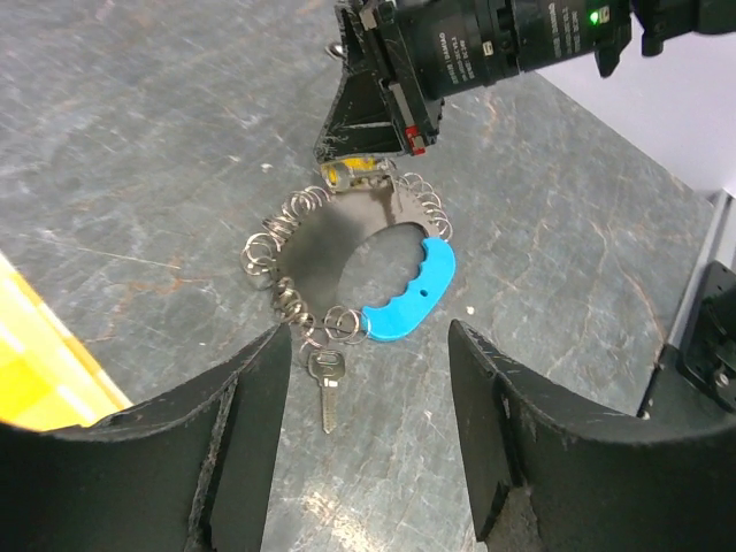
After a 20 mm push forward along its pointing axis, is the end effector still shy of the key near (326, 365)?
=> yes
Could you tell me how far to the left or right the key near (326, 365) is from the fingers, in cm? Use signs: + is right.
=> -2.9
